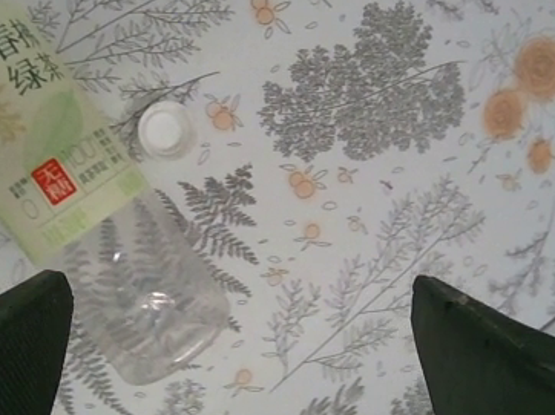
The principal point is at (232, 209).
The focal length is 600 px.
Input: With the camera at the origin and axes x right, y down, z forward, what are the coordinates of the yellow-labelled bottle in centimeters?
Output: [-8.2, -3.3, 23.7]
